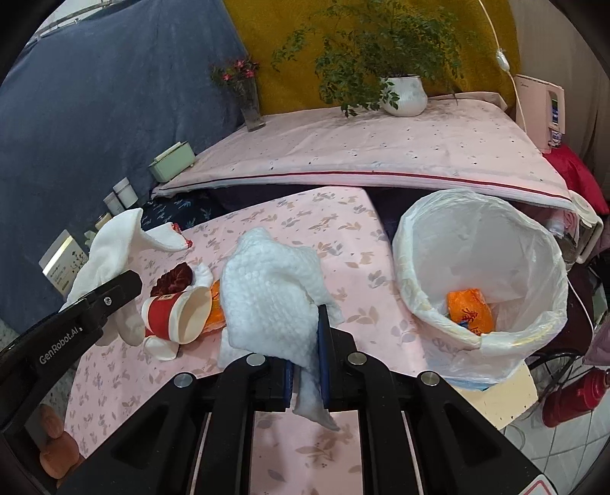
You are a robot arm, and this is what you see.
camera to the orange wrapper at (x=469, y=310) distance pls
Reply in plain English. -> The orange wrapper at (x=469, y=310) sits about 0.366 m away.
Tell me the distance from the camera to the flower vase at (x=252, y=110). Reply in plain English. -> 1.000 m, roughly.
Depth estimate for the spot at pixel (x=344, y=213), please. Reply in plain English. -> 0.379 m or so.
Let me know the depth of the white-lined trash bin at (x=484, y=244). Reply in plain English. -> 0.321 m or so.
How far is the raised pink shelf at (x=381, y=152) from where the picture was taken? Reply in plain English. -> 0.431 m or so.
